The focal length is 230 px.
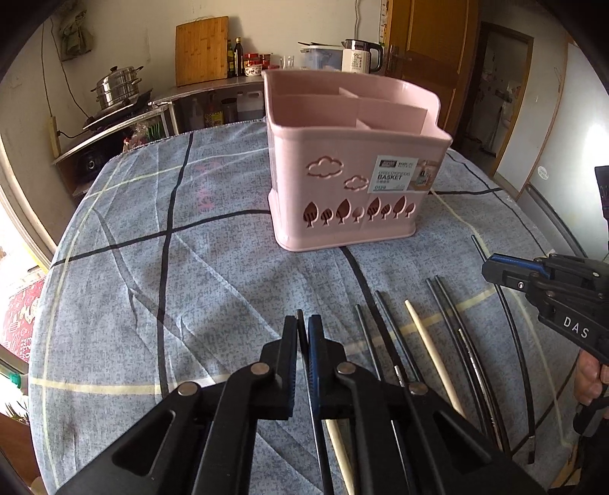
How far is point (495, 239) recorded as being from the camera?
22.3 cm

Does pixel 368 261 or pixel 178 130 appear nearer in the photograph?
pixel 368 261

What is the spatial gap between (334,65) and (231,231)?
1332 mm

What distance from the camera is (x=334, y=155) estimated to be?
143 millimetres

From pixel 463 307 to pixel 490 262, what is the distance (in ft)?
0.169

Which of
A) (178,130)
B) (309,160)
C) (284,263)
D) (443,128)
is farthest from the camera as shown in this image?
(443,128)

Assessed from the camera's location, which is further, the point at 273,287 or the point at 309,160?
the point at 273,287

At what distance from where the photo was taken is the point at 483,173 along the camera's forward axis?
340 mm

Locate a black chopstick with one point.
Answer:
(300, 316)

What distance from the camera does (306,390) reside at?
132 millimetres

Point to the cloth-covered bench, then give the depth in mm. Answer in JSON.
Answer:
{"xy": [190, 266], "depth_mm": 188}

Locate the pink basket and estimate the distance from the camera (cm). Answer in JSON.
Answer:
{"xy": [354, 152], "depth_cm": 14.3}

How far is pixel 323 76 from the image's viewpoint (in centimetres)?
16.6

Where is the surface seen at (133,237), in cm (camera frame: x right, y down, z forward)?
(-18.5, -2.7, 20.9)

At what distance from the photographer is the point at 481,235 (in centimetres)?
22.6

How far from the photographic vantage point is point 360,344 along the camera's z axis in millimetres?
154

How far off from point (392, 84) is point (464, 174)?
253mm

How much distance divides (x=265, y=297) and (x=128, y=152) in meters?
0.467

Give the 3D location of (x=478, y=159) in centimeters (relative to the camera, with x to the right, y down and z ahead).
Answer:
(237.9, -137.5, 223.7)

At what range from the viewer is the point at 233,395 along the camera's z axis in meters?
0.064
